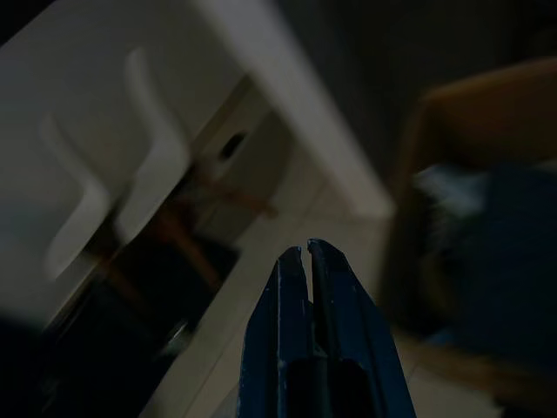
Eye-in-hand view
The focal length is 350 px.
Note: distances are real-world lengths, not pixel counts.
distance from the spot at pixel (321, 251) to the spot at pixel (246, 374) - 4 centimetres.
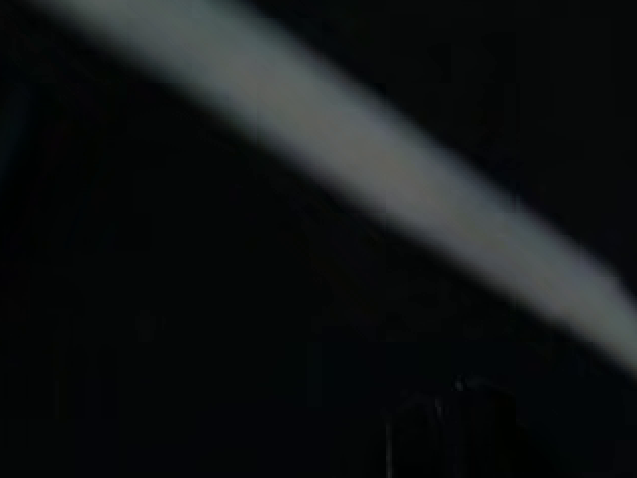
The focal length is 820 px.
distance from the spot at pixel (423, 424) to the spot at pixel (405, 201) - 54 centimetres.
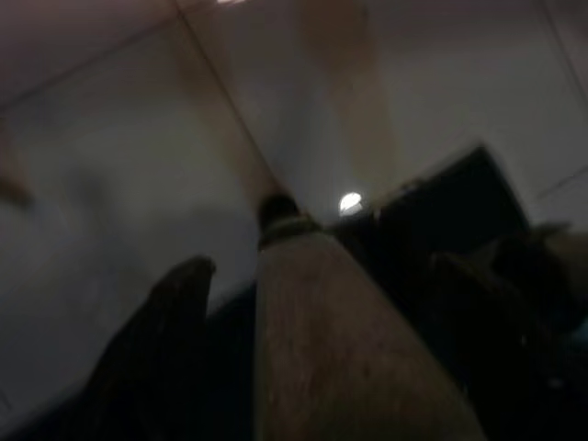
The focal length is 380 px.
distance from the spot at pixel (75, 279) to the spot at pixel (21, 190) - 18 centimetres.
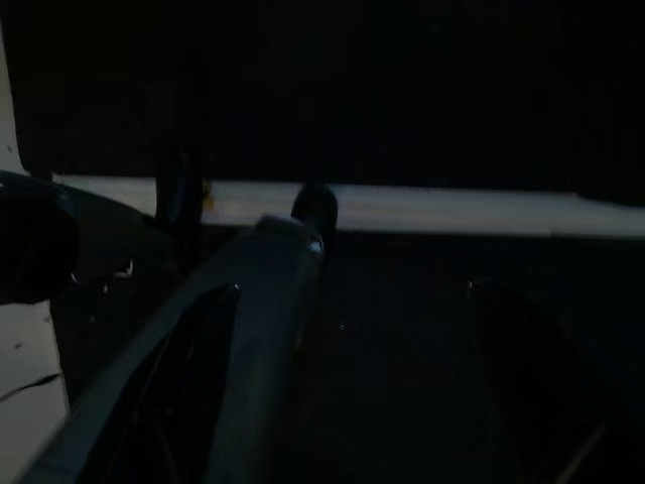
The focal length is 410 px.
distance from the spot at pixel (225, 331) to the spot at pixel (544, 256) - 63 centimetres.
